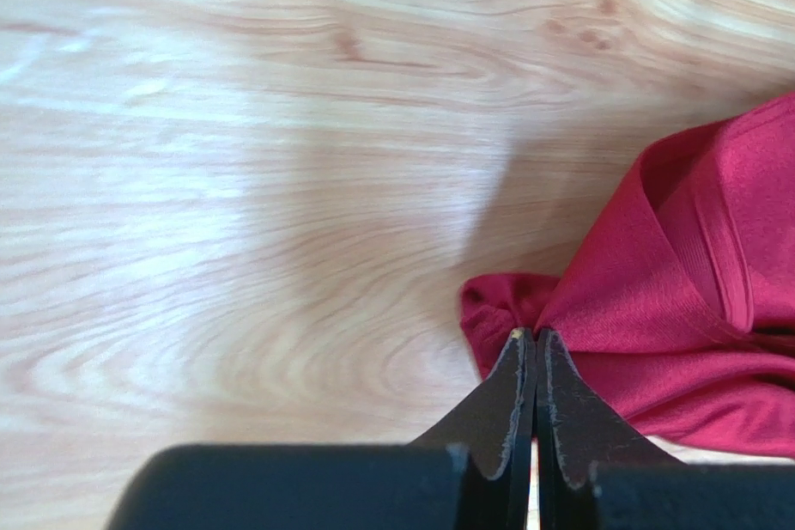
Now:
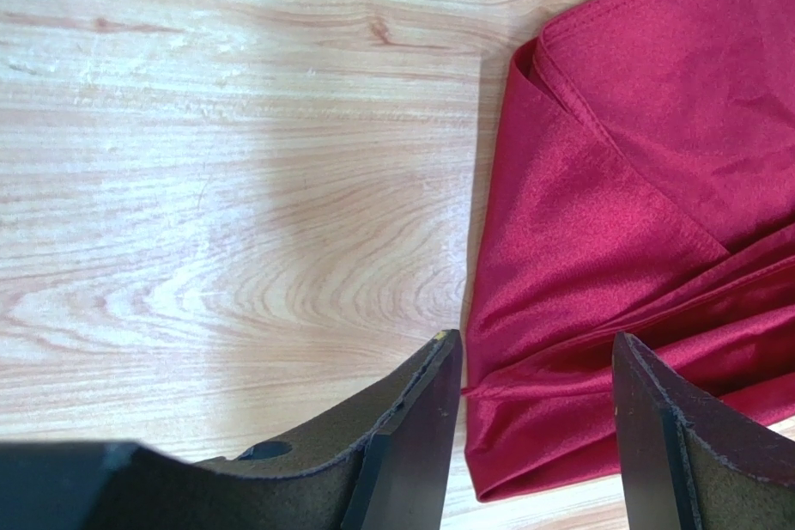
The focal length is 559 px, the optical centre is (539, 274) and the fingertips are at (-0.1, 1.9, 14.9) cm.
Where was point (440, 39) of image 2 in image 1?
[424, 55]
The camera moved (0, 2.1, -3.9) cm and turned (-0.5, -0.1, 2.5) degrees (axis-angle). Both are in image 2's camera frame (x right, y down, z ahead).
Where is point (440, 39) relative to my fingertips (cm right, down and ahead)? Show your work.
Match in image 1: (424, 55)
Lens distortion: small
Corrected for the turn = (424, 55) rotated by (0.5, 0.1, -2.5) degrees = (415, 55)
Disparity in x = 415 − 440 = -25 px
Pixels from centre = 415 − 539 = -124 px
Depth = (focal length × move right − pixels from centre × move ahead) / disparity = (559 × 0 − (-124) × (-3.9)) / (-25) = (0 − 483.6) / (-25) = -483.6 / (-25) = 19.3 cm
Right of the camera = (x − centre x) × depth / focal length = (440 − 539) × 19.3 / 559 = -3.4 cm
Down from the camera = (y − centre y) × depth / focal length = (39 − 274) × 19.3 / 559 = -8.1 cm
From the fingertips = (right, down, depth) − fingertips = (-3.4, -8.1, 19.3) − (-0.1, 1.9, 14.9) = (-3.3, -10.0, 4.4) cm
Is that point where the fingertips would close? no
